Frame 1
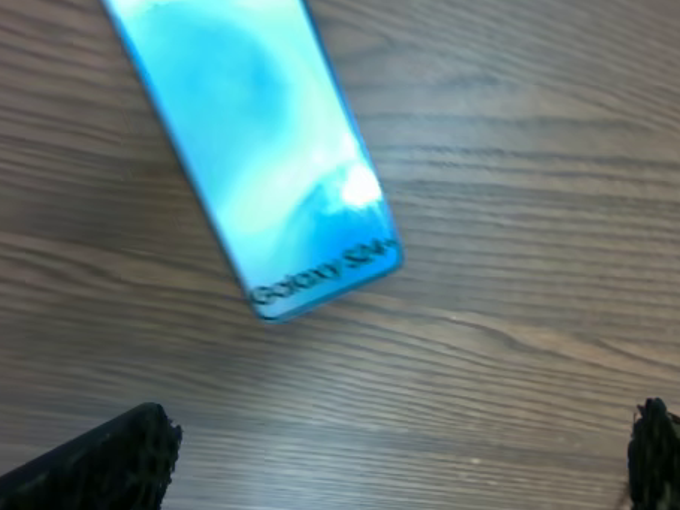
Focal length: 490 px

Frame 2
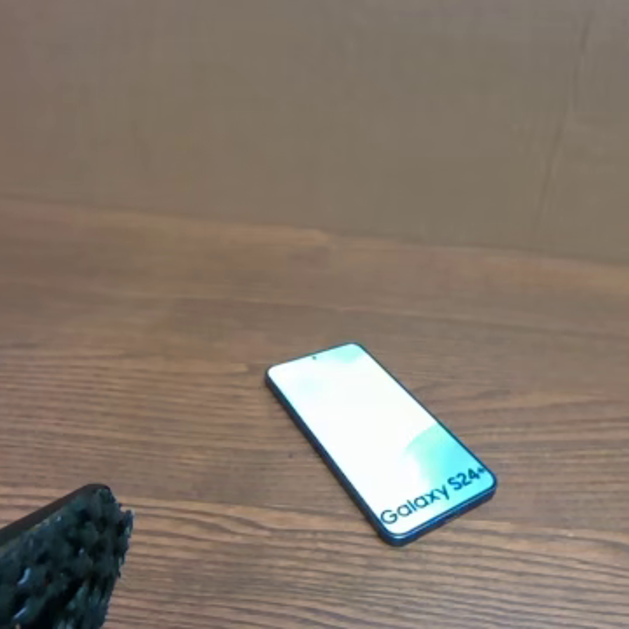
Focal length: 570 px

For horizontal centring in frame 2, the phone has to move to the left.
